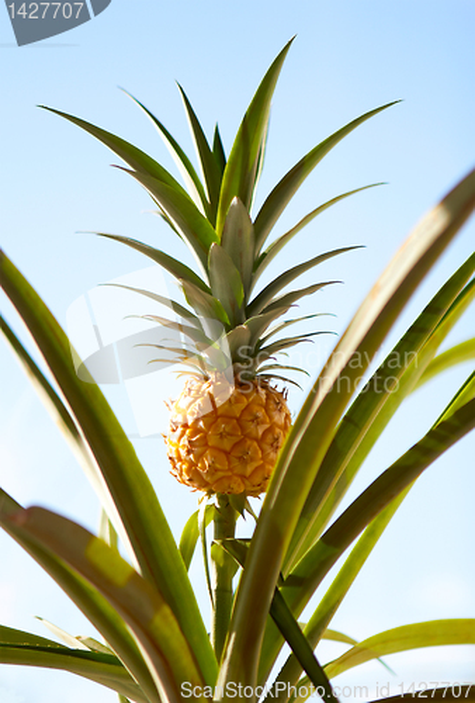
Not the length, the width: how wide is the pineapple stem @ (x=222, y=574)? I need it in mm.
16 mm.
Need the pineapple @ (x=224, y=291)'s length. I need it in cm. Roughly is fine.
33 cm.
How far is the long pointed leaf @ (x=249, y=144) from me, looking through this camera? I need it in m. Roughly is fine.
0.46 m.
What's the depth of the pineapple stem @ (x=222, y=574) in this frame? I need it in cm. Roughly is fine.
41 cm.
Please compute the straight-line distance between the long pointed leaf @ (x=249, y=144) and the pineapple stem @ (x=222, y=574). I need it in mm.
318 mm.
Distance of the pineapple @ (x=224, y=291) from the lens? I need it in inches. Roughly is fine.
18 in.
